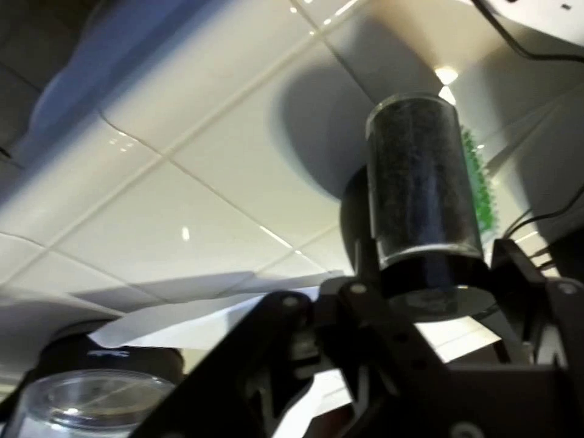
**Would a 0.83 inches slot accommodate the black pepper container seen at (x=421, y=208) widthwise?**
No

